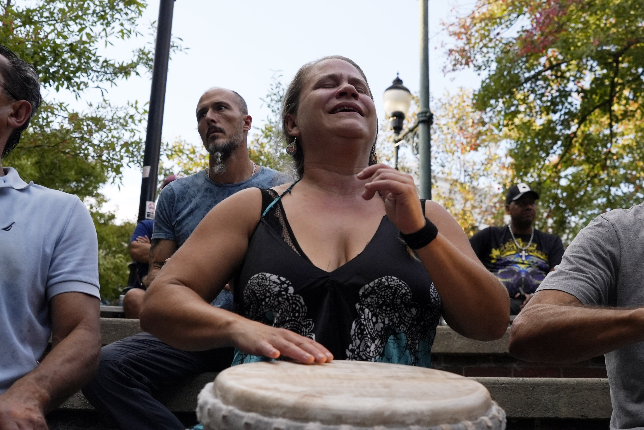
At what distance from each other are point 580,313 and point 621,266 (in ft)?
0.91

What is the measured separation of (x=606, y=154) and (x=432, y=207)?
960cm

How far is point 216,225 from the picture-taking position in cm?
207

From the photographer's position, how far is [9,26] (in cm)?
739

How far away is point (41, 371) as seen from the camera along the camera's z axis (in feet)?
5.96

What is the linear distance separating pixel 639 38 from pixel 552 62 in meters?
1.49

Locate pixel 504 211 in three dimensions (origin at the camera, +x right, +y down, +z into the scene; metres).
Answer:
(4.73, -0.09, 15.93)

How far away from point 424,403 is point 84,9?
835cm

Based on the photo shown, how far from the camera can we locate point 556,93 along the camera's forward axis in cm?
1058

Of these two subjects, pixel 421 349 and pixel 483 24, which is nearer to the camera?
pixel 421 349

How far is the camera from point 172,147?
1049 cm

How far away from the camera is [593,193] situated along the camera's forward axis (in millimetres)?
10703

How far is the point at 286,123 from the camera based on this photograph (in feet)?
8.36

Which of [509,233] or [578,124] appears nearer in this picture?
[509,233]

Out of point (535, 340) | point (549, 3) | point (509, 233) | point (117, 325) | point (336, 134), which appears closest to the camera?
point (535, 340)

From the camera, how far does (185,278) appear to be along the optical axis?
1944 mm

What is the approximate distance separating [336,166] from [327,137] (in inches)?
5.0

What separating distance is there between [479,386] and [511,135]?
13569 millimetres

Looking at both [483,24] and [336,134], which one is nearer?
[336,134]

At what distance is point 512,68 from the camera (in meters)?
10.6

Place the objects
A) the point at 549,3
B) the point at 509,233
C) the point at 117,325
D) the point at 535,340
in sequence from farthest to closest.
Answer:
1. the point at 549,3
2. the point at 509,233
3. the point at 117,325
4. the point at 535,340

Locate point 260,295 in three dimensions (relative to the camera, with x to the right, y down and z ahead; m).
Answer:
(-0.19, 0.25, 1.93)

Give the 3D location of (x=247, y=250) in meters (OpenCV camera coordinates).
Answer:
(-0.25, 0.12, 2.07)
